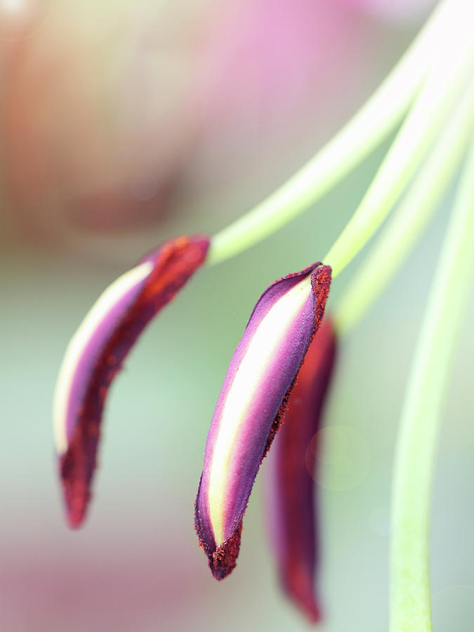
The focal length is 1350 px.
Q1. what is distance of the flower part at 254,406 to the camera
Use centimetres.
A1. 7.8

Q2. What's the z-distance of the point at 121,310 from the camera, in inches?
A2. 3.7

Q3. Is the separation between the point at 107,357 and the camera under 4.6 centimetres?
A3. no

